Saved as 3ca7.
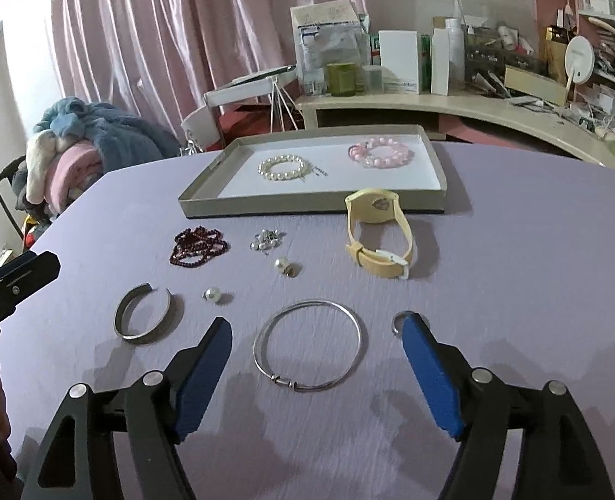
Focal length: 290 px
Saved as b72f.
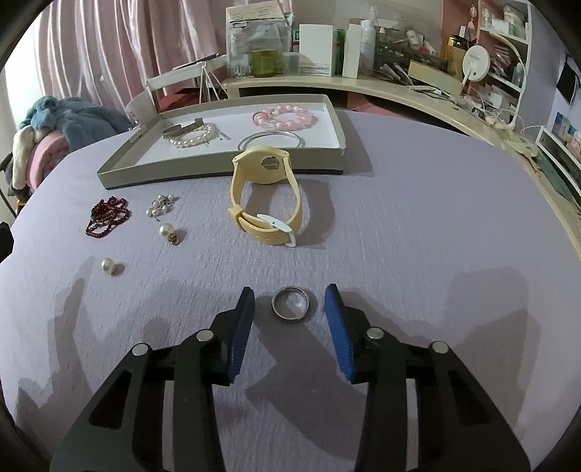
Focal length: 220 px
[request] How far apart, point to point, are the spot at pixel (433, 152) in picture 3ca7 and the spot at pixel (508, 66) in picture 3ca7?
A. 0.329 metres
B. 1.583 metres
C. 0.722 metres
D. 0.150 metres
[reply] C.
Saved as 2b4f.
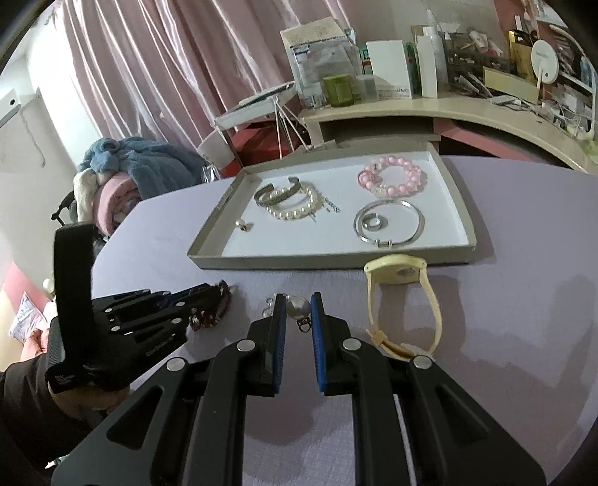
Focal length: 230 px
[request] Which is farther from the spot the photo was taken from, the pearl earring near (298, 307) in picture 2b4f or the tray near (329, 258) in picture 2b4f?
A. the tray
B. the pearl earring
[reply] A.
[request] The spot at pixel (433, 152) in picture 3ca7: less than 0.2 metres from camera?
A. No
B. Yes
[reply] A.
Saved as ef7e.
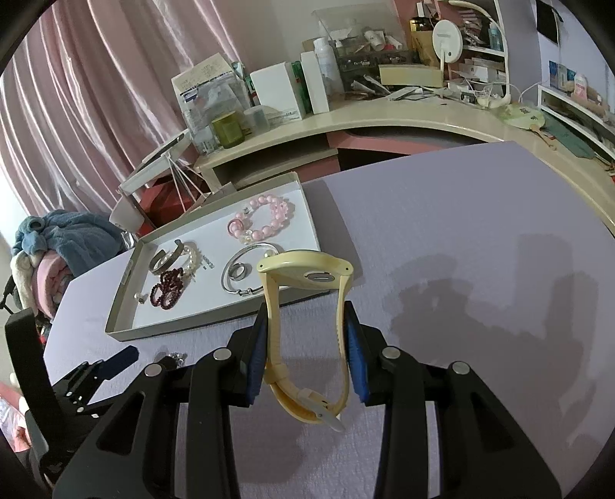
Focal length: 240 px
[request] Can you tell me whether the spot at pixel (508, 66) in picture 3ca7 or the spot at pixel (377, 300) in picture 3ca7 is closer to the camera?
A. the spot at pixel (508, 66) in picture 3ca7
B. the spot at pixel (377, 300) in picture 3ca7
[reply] B.
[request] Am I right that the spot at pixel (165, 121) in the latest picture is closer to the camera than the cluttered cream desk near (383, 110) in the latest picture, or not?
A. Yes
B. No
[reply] B.
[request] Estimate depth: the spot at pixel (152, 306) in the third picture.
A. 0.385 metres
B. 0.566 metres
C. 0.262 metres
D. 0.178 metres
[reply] D.
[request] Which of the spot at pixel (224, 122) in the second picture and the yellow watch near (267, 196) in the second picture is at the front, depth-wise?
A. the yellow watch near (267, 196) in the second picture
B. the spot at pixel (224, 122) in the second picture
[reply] A.
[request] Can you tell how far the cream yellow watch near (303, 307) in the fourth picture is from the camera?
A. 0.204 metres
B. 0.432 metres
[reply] A.
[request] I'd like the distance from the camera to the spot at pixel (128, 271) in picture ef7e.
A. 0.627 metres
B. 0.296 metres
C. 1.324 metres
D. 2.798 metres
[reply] B.
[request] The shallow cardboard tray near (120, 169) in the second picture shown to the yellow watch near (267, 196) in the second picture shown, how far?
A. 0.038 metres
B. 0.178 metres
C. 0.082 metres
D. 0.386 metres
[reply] B.
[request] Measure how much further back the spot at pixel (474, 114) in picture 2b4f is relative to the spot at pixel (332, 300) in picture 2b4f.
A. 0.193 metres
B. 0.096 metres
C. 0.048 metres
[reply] A.
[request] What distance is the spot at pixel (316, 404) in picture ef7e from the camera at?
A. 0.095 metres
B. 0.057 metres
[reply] A.
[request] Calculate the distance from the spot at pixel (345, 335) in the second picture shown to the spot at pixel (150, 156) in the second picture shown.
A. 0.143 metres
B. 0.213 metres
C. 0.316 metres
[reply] C.
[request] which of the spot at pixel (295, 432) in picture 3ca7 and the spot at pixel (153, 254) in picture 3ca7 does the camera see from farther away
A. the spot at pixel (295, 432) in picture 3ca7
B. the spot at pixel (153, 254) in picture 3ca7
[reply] B.
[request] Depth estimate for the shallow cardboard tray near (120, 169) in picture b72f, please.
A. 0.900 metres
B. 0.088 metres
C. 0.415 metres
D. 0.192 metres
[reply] D.
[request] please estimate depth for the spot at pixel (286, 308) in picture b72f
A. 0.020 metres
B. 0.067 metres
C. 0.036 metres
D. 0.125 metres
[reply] D.
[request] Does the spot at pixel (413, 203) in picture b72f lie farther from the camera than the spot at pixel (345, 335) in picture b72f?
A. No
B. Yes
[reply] B.
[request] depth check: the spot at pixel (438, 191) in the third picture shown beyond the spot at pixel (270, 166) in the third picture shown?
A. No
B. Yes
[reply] A.
